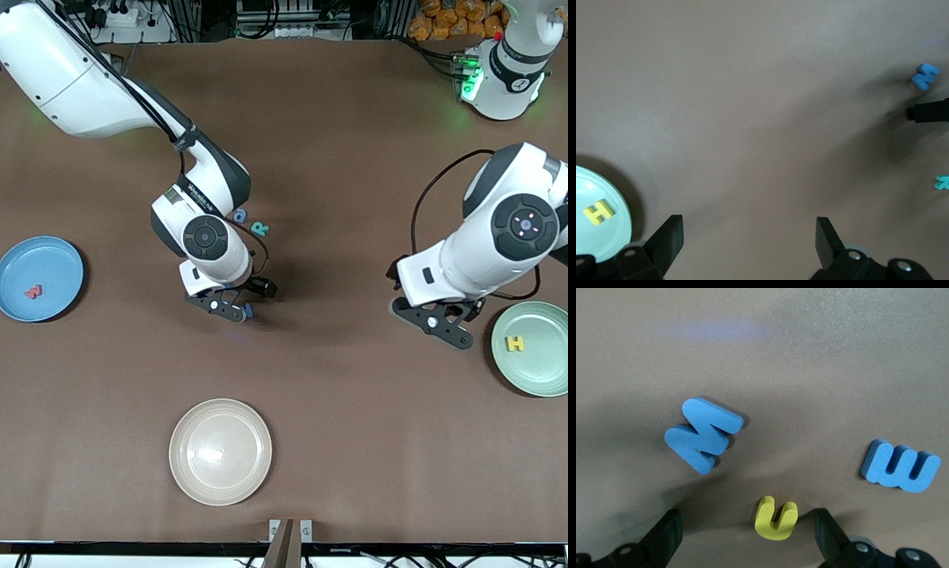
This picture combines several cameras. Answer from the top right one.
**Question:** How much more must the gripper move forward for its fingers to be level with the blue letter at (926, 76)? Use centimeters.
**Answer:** 21.7 centimeters.

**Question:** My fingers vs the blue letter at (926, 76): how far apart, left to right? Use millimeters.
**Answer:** Right 276 millimeters.

